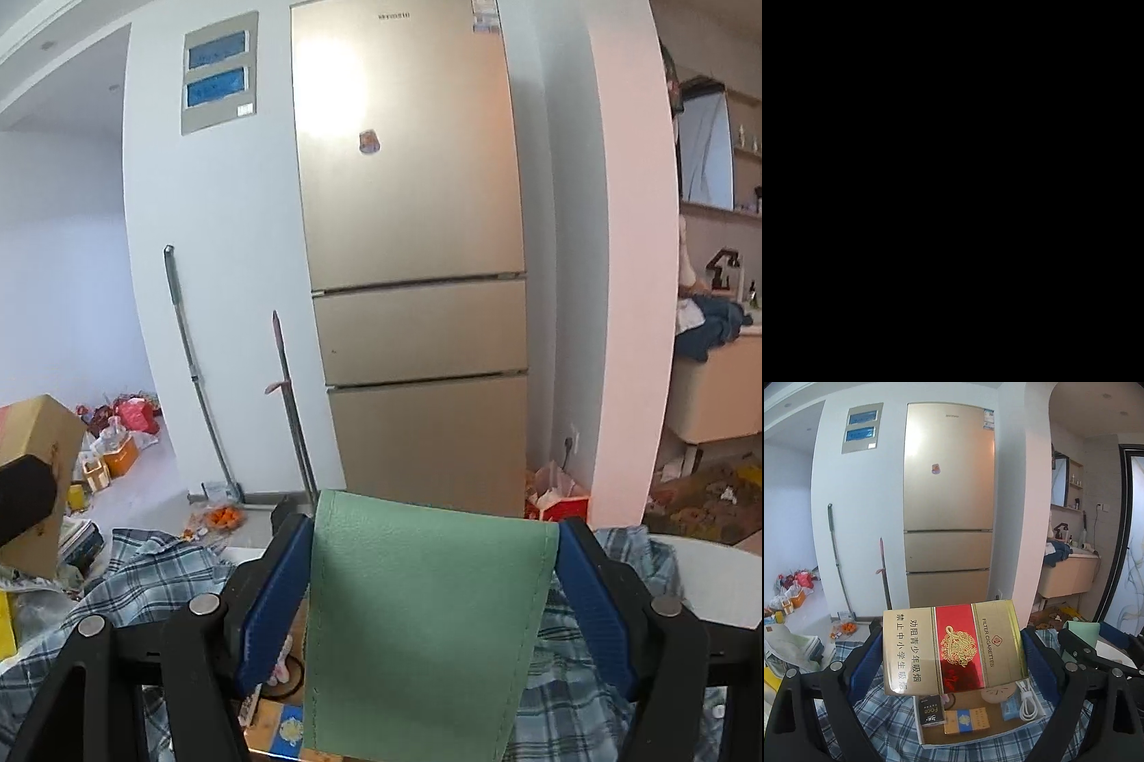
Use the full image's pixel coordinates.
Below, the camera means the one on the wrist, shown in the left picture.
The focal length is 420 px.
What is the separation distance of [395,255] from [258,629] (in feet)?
3.15

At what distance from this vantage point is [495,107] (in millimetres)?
824

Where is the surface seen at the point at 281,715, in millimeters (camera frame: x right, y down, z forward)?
(-89, 261, 251)

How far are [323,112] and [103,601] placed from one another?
103.2 centimetres

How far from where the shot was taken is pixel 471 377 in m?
1.05

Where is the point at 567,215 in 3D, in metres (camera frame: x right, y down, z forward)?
(0.609, -0.570, 1.238)

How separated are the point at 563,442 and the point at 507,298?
78.1 centimetres

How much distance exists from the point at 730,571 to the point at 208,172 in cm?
183.1

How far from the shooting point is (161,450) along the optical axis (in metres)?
2.51

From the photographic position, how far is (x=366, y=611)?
0.11m

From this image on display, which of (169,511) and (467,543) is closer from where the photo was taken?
(467,543)

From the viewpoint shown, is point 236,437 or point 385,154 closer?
point 385,154

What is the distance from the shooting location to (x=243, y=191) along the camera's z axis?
141.4cm

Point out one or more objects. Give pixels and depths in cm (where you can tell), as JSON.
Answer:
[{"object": "pale green leather pouch", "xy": [426, 632], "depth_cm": 10.3}, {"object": "carton", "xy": [24, 427]}, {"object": "orange-and-blue pack", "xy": [279, 725], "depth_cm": 24.2}, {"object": "gold refrigerator", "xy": [412, 227], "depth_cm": 94.2}, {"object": "plaid cloth", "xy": [158, 583], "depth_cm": 40.2}]

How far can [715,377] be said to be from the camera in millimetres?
1028

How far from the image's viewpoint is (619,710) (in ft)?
0.69

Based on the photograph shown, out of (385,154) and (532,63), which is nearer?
(385,154)

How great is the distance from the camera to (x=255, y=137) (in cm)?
134.0
